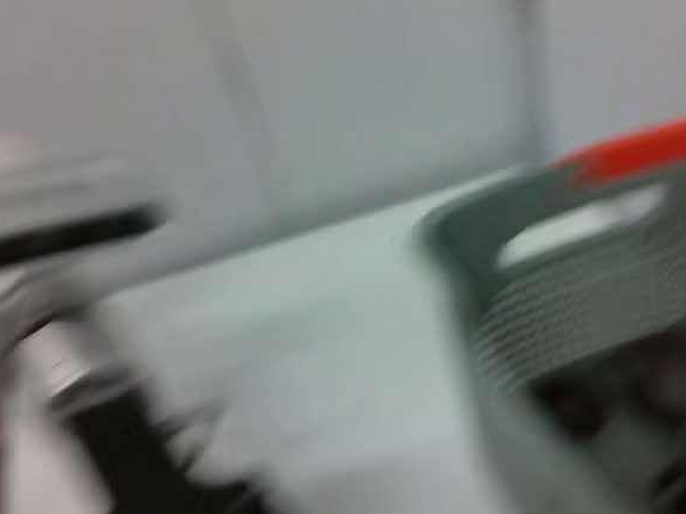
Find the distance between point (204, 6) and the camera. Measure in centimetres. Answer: 66 centimetres.
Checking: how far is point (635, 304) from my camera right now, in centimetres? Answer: 50 centimetres.
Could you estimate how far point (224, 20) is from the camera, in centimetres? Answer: 67 centimetres.
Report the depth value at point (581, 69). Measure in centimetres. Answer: 74 centimetres.
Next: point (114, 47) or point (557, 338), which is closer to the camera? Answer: Point (557, 338).
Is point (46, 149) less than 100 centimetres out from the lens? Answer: Yes.
